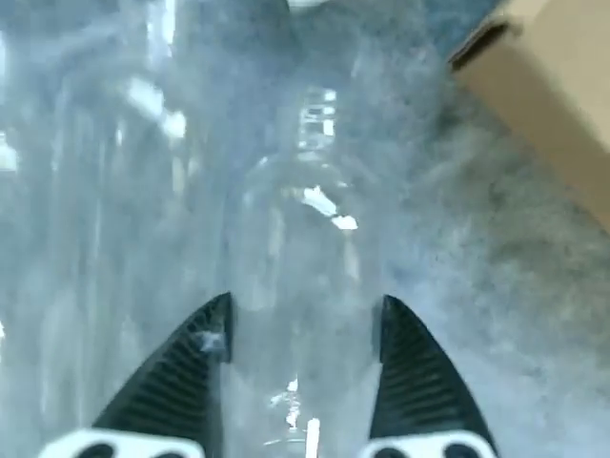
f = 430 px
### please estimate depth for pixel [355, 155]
approximately 12.8 centimetres

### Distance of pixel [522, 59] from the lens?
approximately 8.5 centimetres

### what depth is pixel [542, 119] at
approximately 9.9 centimetres

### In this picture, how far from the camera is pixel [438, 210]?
approximately 12.9 centimetres

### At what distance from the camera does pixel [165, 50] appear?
approximately 12.7 centimetres

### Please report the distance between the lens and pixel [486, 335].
approximately 13.5 centimetres

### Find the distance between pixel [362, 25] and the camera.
approximately 12.3 centimetres

